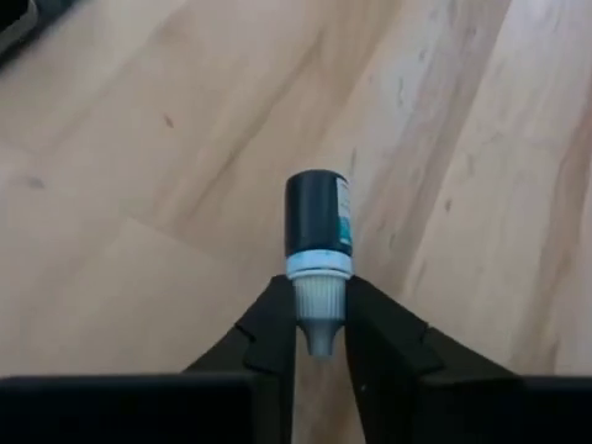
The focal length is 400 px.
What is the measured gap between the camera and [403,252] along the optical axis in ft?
0.418

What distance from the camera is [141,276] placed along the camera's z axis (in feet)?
0.400

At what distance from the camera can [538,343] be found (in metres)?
0.115

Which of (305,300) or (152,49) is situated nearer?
(305,300)

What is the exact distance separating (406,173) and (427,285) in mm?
41

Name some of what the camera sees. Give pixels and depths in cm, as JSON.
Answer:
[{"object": "marker", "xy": [316, 228], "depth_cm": 10.3}]

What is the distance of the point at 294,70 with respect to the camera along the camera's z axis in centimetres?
16.4

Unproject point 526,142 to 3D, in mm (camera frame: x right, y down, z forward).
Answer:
(85, -29, 149)

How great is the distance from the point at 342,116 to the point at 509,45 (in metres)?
0.086

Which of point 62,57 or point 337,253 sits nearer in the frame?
point 337,253

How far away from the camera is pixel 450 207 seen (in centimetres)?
13.5

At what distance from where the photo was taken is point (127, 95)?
157mm

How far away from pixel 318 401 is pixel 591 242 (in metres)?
0.102

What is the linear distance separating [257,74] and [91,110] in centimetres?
6.8

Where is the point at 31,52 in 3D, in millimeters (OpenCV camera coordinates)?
(-118, -76, 169)

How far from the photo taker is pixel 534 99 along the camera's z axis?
15.9cm

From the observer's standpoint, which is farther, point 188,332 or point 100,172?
point 100,172

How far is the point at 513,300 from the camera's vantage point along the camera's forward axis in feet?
0.396
